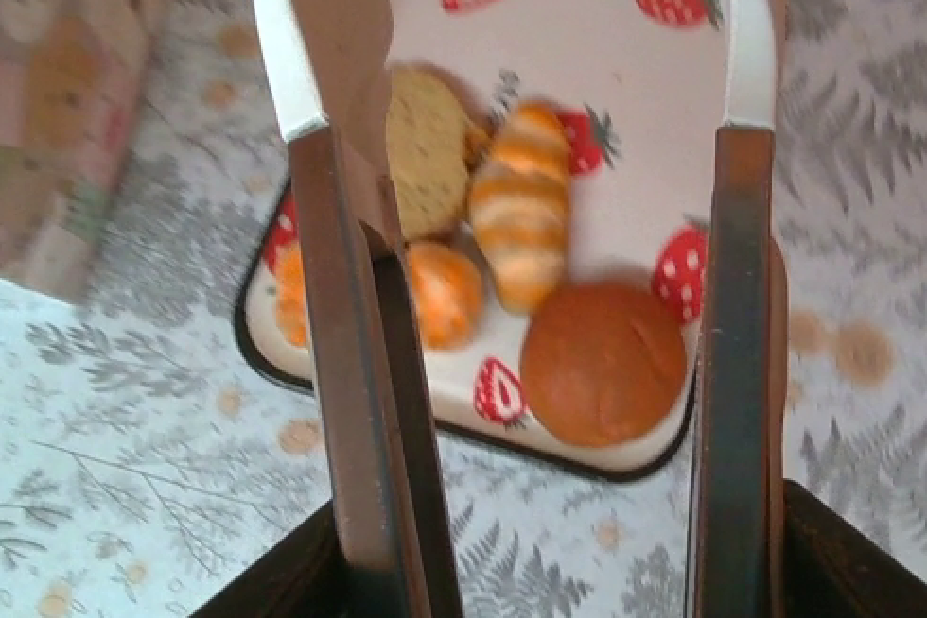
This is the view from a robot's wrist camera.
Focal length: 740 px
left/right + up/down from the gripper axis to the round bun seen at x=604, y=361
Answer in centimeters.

right: 2.5, down: 14.3

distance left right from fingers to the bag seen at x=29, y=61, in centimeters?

left: 25.0

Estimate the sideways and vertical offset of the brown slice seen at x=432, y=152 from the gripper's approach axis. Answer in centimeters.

left: 7.4, down: 6.1

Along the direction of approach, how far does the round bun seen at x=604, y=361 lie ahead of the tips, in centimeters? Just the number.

25.2

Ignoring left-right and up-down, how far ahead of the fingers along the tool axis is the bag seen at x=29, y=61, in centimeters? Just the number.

28.1

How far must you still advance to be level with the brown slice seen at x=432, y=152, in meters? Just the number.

0.350

